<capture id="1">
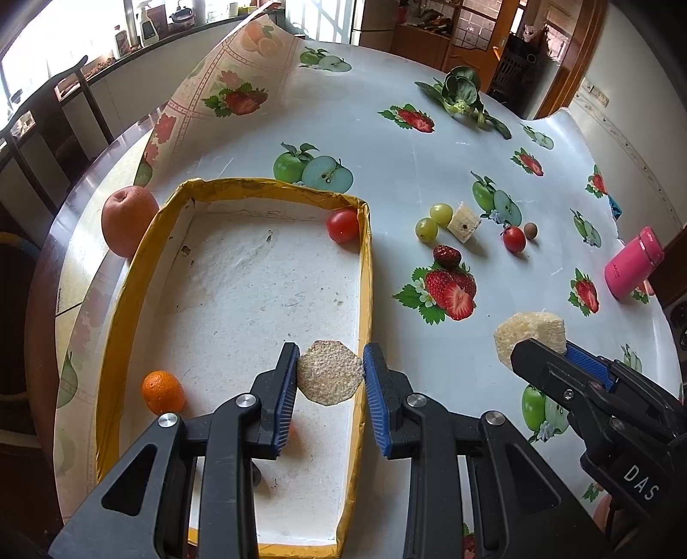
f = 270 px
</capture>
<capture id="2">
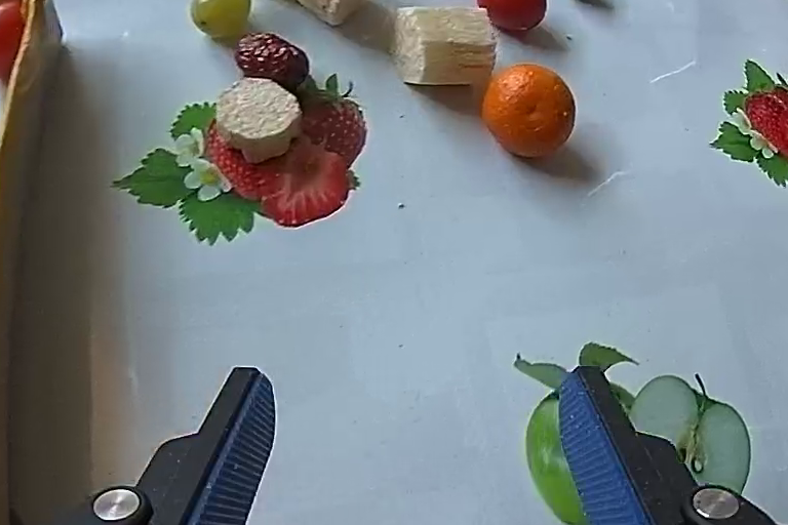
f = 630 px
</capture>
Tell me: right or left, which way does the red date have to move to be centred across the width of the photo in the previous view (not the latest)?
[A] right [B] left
B
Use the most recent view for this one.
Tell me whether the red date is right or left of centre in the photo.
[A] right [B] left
B
